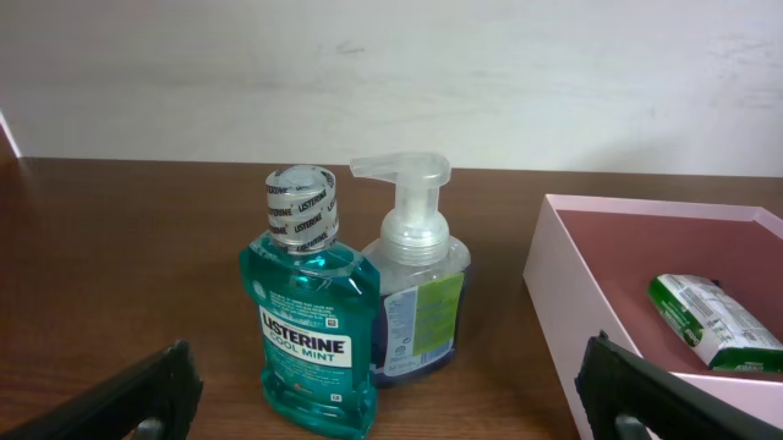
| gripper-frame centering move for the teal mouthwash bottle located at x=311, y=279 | Left: 1.5 inches and down: 1.4 inches. |
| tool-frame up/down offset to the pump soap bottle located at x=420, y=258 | Down: 1.9 inches. |
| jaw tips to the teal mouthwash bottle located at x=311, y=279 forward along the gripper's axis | 3.3 inches. |
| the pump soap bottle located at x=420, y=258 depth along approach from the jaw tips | 5.0 inches. |
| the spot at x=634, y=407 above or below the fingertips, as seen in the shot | Below. |
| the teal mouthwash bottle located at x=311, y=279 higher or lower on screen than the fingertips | Higher. |
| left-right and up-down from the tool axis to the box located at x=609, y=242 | Right: 8.0 inches and down: 4.2 inches. |
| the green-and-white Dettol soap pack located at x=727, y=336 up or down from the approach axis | Down. |
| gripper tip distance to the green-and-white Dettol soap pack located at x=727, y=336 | 12.8 inches. |
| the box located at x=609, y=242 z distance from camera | 14.5 inches. |
